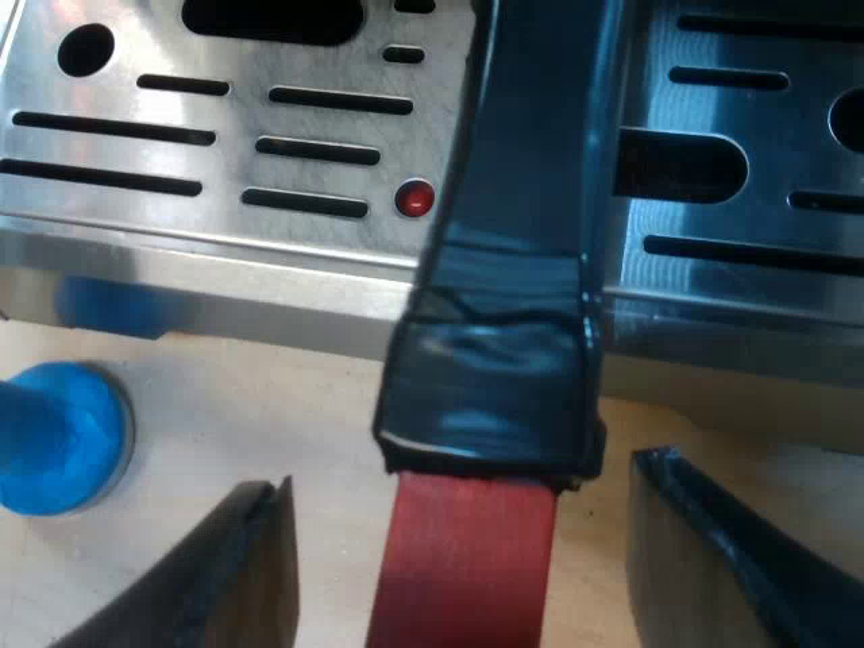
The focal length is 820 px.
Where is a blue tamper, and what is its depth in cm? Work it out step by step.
Position in the image: (54, 439)
Opposite edges: (66, 362), (66, 512)
Span in pixels = 512 - 362 = 150 px
Actual span: about 4.8 cm
Depth = focal length * actual span / span in pixels = 820 * 4.8 / 150 = 26.2 cm
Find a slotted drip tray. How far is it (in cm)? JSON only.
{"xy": [203, 135], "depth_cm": 23.8}
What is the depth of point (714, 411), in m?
0.228
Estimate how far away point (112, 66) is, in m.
0.247
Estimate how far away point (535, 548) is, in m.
0.095
